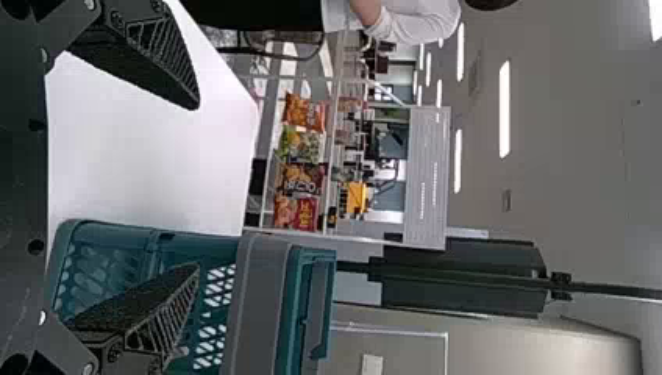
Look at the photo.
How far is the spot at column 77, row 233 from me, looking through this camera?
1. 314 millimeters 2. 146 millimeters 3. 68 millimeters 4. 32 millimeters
1
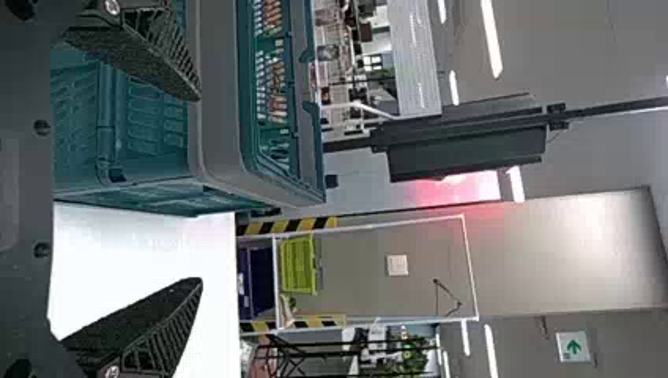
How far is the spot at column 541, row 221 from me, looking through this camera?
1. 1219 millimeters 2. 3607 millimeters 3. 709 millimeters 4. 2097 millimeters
4
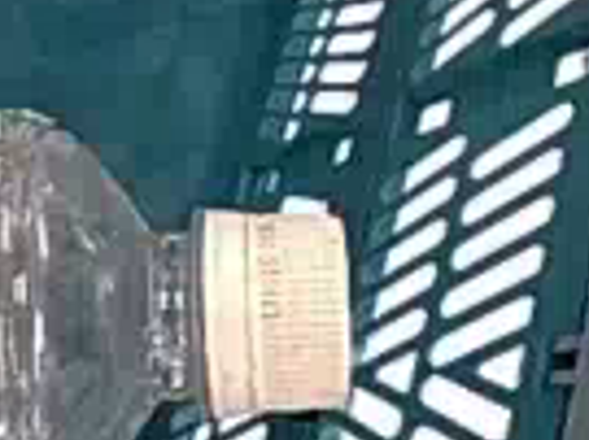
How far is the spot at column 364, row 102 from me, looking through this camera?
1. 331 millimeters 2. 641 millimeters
1
